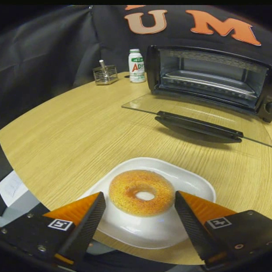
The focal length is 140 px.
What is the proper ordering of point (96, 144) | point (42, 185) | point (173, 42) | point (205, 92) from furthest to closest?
1. point (173, 42)
2. point (205, 92)
3. point (96, 144)
4. point (42, 185)

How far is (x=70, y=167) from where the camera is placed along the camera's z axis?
0.716 feet

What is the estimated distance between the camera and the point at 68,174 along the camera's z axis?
20.6 centimetres

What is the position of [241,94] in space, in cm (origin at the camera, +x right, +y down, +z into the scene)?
(24.8, -11.9, 26.3)

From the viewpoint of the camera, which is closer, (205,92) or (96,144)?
(96,144)

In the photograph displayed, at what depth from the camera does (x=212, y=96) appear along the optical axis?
312 millimetres

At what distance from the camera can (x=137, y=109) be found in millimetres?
335

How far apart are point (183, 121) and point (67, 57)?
2.893 feet

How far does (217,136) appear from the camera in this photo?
0.20 m

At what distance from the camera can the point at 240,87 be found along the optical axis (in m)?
0.28

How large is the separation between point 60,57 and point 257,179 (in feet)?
3.42

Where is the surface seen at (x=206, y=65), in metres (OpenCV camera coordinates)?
(0.233, -0.279, 0.389)

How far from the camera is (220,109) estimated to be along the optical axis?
1.050 ft

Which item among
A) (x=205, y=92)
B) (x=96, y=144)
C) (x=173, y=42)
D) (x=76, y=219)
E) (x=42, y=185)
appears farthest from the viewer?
(x=173, y=42)

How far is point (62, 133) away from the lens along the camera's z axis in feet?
0.98

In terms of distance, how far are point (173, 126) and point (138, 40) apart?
745 mm

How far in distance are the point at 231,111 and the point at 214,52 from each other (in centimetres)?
17.8

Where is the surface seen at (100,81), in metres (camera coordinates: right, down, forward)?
(-0.151, -0.271, 0.567)

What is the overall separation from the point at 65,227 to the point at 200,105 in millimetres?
379

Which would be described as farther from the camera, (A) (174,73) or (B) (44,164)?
(A) (174,73)

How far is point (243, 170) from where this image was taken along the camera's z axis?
178mm

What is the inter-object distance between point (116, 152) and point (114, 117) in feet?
0.39

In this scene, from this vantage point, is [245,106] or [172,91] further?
[172,91]
